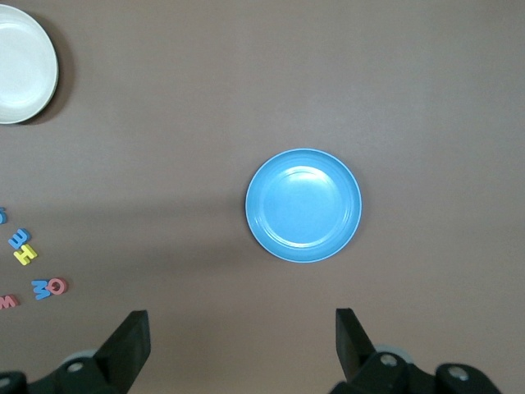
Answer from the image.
- measured depth of the blue plate: 558 mm
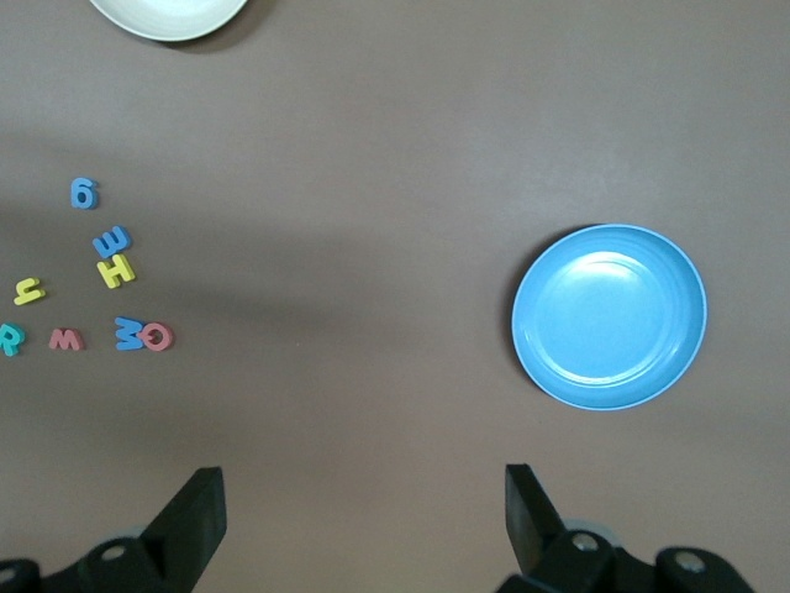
- measured depth of the blue plate: 506 mm
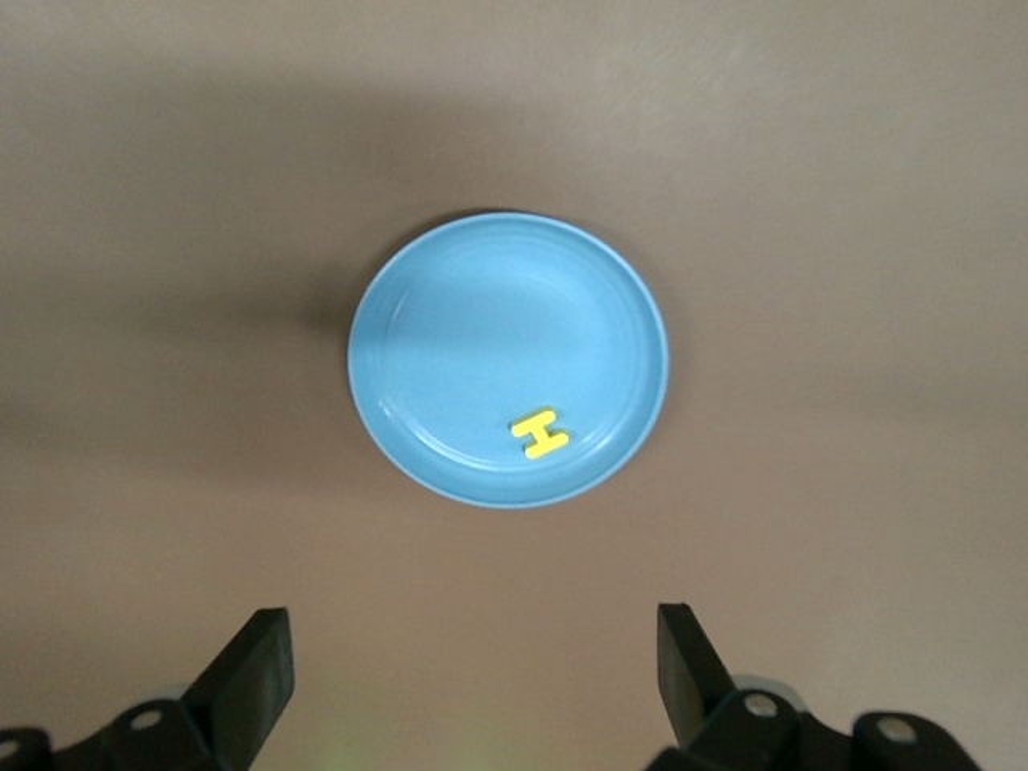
- measured depth of the blue plate: 397 mm
